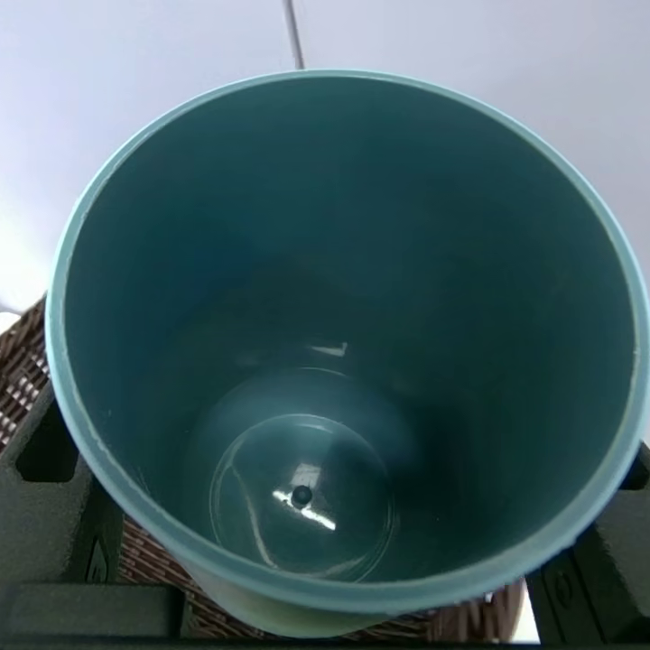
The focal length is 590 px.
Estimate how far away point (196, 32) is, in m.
0.249
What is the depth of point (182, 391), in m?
0.133
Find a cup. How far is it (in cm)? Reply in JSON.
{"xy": [342, 270], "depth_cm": 12.7}
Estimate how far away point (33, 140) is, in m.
0.362
